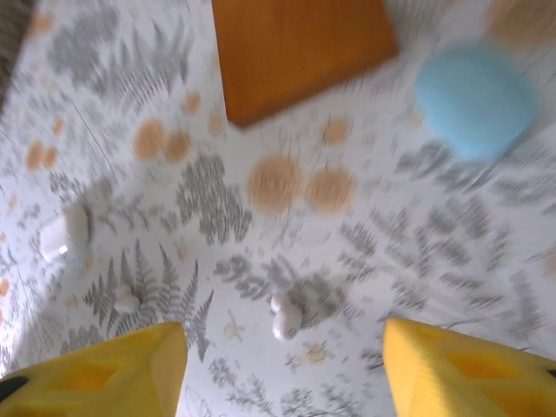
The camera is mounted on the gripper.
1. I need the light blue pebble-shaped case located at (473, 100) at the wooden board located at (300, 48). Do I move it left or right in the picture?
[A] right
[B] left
B
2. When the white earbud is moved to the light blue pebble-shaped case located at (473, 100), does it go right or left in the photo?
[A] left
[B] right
B
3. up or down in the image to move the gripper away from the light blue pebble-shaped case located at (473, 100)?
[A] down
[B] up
A
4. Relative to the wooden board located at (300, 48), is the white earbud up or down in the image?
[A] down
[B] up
A
